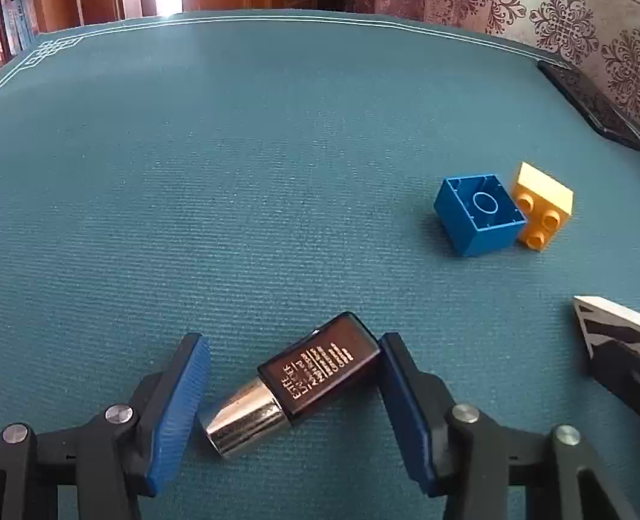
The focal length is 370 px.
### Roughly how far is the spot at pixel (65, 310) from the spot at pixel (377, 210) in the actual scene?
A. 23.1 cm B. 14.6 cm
B

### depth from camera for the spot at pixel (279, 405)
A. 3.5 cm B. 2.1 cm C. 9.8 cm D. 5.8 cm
C

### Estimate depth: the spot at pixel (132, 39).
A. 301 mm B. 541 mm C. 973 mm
A

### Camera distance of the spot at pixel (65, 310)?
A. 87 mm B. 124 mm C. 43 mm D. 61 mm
B

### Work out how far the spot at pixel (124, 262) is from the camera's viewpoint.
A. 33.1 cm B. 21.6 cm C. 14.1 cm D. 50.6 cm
C

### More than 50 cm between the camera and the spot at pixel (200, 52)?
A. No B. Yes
A

